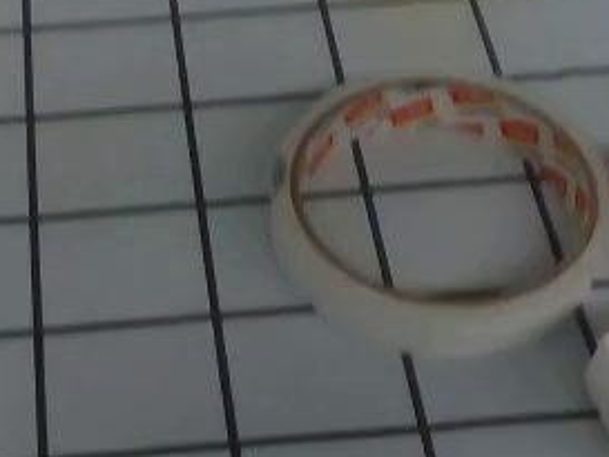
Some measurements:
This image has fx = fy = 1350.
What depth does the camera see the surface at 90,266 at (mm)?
roughly 388mm
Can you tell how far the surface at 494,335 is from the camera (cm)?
roughly 36.6cm
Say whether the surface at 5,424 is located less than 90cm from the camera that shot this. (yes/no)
yes
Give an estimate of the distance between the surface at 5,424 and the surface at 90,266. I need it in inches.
roughly 2.2in
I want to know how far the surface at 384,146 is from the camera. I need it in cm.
roughly 42.2cm
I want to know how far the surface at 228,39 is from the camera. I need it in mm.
roughly 451mm
